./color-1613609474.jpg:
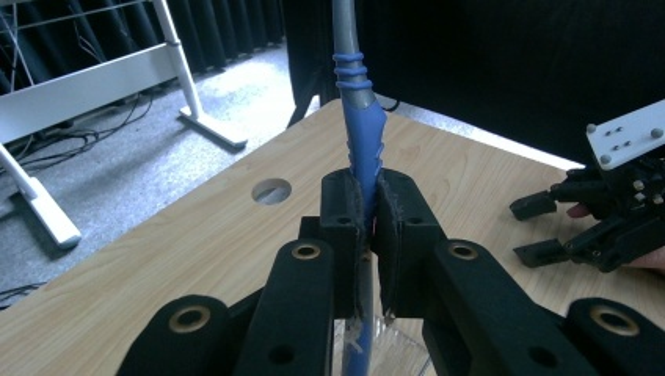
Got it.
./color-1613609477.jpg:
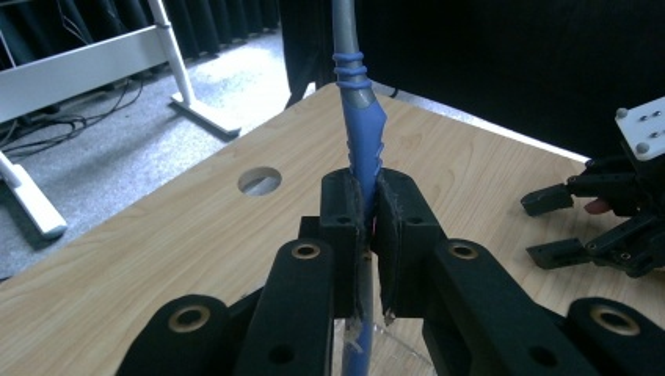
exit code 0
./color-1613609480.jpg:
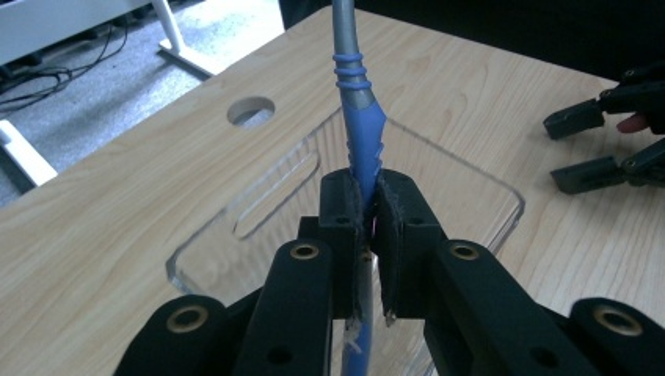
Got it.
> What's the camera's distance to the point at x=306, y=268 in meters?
0.068
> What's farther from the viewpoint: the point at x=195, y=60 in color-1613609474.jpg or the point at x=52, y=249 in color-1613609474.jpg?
point at x=195, y=60 in color-1613609474.jpg
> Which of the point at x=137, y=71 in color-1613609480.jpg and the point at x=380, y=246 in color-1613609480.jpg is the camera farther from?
point at x=137, y=71 in color-1613609480.jpg
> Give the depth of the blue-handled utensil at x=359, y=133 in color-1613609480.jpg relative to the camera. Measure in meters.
0.097
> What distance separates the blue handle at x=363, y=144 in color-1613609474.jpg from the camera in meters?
0.098
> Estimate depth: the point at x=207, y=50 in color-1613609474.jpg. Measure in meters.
2.154
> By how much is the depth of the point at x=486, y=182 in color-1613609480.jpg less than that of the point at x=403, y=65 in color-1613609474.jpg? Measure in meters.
0.959
